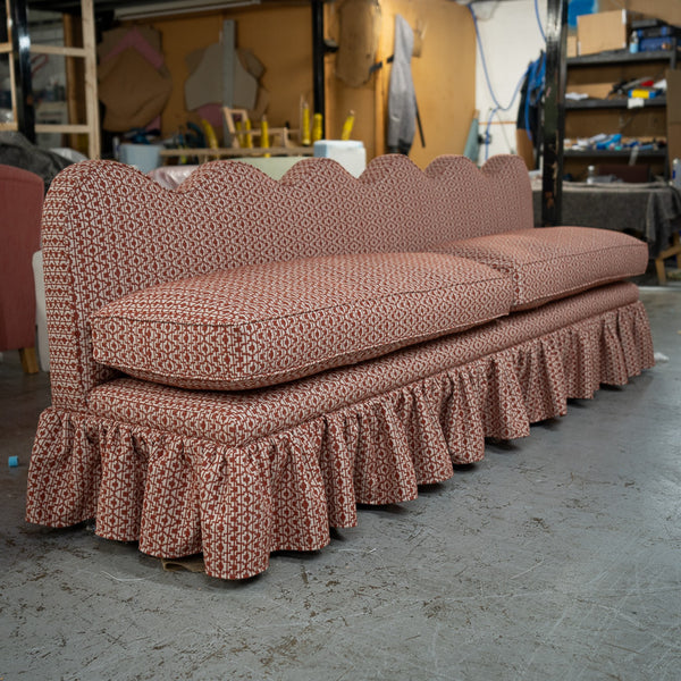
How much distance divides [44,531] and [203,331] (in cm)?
70

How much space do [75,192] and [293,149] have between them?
552cm

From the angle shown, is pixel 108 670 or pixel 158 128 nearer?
pixel 108 670

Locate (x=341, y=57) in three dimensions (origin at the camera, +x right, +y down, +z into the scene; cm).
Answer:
(1, -273, 795)

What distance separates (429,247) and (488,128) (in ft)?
22.7

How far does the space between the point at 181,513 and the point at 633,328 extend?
2.36 metres

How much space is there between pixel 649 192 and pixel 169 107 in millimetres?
5208

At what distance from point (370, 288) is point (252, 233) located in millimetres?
412

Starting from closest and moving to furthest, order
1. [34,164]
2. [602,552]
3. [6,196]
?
[602,552] → [6,196] → [34,164]

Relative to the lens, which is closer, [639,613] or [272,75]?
[639,613]

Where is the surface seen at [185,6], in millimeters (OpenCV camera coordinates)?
(-1529, -3298, 8125)

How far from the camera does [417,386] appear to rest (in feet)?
6.98

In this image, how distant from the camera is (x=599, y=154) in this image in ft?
26.3

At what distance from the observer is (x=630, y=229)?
635cm

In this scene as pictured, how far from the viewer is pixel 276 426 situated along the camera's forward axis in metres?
1.70

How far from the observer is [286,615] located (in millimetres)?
1520

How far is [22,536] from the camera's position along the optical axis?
190cm

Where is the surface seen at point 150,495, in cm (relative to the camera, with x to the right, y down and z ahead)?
(-40, 32, 171)

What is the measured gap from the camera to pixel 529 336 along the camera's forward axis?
106 inches

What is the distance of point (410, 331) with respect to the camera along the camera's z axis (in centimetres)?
203

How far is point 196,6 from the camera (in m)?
8.05

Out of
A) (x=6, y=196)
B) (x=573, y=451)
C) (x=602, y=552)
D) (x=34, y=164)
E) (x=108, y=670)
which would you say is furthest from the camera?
(x=34, y=164)

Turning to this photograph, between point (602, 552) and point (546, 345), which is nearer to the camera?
point (602, 552)
